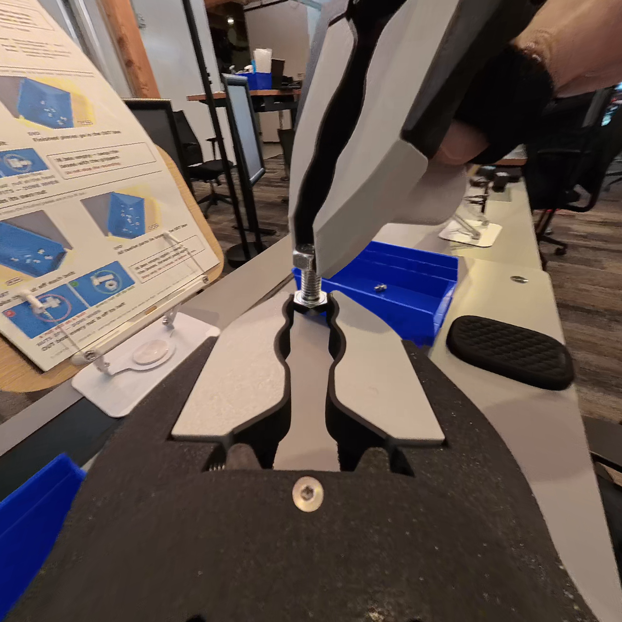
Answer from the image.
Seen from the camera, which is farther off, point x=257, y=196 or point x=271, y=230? point x=257, y=196
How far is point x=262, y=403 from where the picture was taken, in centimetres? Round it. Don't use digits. seven centimetres
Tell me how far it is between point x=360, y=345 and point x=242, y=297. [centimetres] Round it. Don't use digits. fifty-nine centimetres
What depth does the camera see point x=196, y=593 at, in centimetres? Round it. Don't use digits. four centimetres
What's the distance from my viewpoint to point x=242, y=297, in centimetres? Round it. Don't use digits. sixty-five centimetres
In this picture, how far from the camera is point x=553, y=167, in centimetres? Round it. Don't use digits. one hundred fifty-six centimetres
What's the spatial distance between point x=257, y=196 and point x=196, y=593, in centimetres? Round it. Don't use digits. four hundred forty-three centimetres
